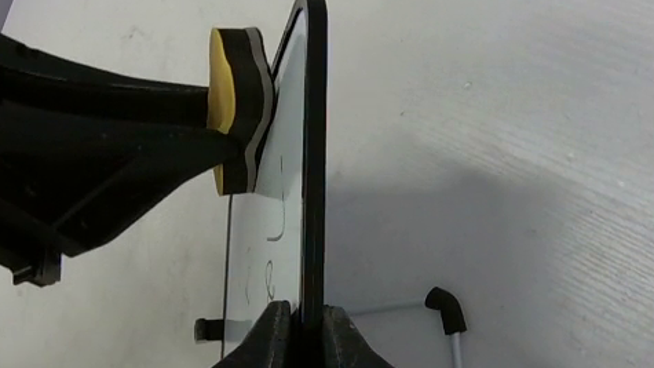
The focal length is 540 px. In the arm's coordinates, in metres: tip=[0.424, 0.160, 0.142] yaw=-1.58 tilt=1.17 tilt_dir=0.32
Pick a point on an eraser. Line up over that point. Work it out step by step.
Eraser: pixel (231, 104)
Going straight down, the gripper lands at: (475, 321)
Error right in the image ≈ -0.039 m
Error up in the image ≈ 0.074 m
Image right, in the arm's axes = (cos(yaw), sin(yaw)) = (cos(-1.58), sin(-1.58)) = (-0.009, -1.000)
Image up, in the arm's axes = (-sin(yaw), cos(yaw)) = (1.000, -0.009)
Move = error right × image right + error up × image up = -0.039 × (-0.009, -1.000) + 0.074 × (1.000, -0.009) = (0.074, 0.038) m
New position = tip + move = (0.424, 0.160) + (0.074, 0.038) = (0.498, 0.198) m
Distance to move = √(0.074² + 0.038²) = 0.083 m
Lined up to begin with (within 0.02 m)? 0.083 ≥ 0.02, so no
